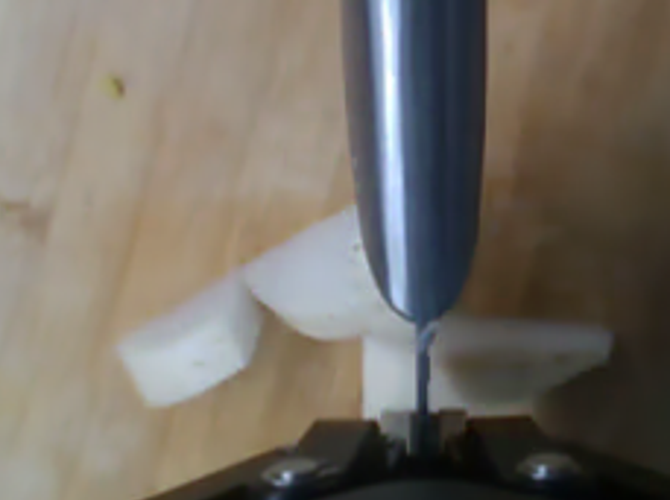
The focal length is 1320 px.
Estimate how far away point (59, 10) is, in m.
0.293
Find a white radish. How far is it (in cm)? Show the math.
Pixel: (188, 349)
Edges: (136, 380), (258, 310)
Span in the image = √((258 - 136)² + (380 - 310)²) = 141 px
Actual span ≈ 3.1 cm
Distance = focal length × actual span / span in the image = 1320 × 3.1 / 141 = 29.0 cm
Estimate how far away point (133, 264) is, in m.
0.303
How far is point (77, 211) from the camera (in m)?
0.301
